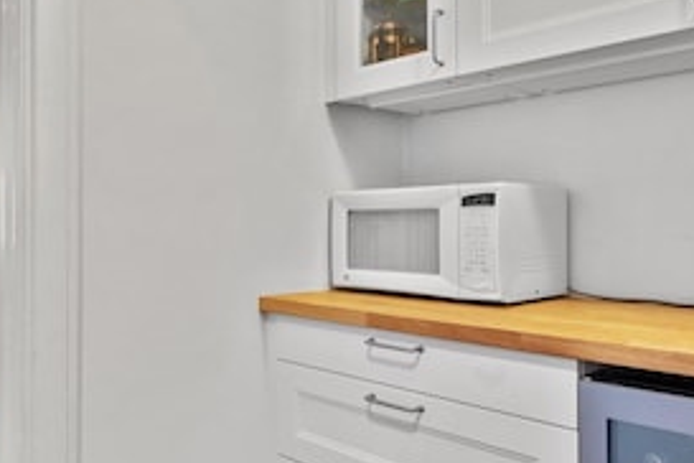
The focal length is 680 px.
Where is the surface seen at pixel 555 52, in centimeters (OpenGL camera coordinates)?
(43, 39, -161)

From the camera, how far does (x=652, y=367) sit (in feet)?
3.80

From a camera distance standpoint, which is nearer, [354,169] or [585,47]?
[585,47]

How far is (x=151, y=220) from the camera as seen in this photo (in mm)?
1501

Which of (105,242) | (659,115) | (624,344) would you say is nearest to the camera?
(624,344)

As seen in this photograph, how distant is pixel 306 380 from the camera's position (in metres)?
1.67

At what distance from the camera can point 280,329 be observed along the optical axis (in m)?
1.73

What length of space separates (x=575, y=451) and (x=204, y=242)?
0.88m

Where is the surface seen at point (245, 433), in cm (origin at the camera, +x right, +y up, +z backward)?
(-27, -51, -172)

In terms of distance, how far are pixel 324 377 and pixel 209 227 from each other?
1.47ft

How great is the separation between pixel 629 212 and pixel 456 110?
57cm

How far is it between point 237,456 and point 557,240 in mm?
959

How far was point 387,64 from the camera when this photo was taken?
186 centimetres

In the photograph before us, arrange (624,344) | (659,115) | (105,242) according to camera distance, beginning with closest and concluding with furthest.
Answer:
(624,344), (105,242), (659,115)

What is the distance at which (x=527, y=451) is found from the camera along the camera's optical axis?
130 centimetres

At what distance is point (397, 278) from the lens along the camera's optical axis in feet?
5.78

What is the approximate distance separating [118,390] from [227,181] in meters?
0.57

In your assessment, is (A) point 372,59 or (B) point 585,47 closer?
(B) point 585,47

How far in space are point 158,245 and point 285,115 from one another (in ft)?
1.76

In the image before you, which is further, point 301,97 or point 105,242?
point 301,97

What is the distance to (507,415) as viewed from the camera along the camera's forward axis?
4.34 feet

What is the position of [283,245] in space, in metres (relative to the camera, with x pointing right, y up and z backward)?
(-0.19, -0.04, -1.82)

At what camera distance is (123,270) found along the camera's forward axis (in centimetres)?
145
